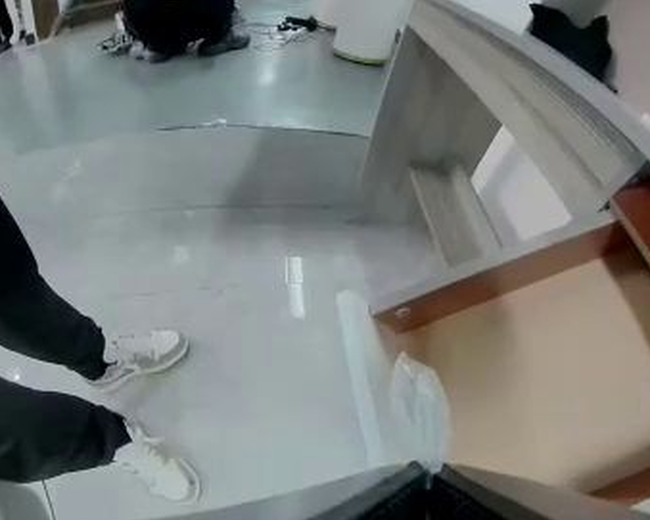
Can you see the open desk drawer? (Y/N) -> Y.
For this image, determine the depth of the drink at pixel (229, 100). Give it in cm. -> Not found.
